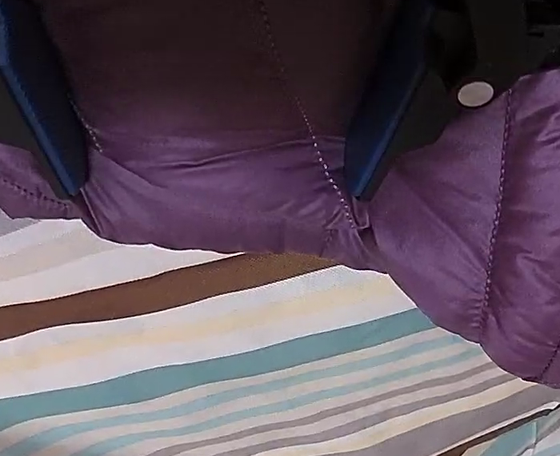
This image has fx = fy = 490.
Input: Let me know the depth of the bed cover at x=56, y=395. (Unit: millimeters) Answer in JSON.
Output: {"answer_mm": 189}
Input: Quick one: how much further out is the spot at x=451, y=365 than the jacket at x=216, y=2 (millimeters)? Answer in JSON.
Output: {"answer_mm": 154}
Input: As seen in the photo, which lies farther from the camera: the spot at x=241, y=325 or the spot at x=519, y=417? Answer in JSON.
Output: {"answer": "spot at x=519, y=417"}
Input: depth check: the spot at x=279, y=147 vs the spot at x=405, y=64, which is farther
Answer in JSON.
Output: {"answer": "spot at x=279, y=147"}
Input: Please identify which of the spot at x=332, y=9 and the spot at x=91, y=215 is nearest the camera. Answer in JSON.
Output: {"answer": "spot at x=332, y=9"}
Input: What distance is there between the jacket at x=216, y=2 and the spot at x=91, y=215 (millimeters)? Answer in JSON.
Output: {"answer_mm": 69}
